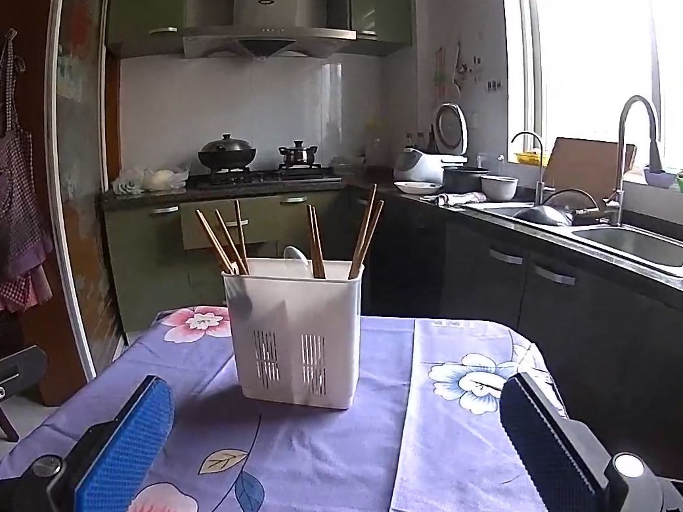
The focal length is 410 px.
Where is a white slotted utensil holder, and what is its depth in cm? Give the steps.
Pixel: (294, 337)
Endpoints: (232, 331), (360, 335)
Span in pixels = sqrt((360 - 232)**2 + (335 - 331)**2) = 128 px
Physical span ~ 14.2 cm
Depth = focal length * physical span / span in pixels = 410 * 14.2 / 128 = 45.5 cm
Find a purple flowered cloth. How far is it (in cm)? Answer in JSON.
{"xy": [335, 494], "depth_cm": 32.5}
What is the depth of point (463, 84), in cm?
193.2
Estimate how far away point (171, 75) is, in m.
2.16
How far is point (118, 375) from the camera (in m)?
0.50
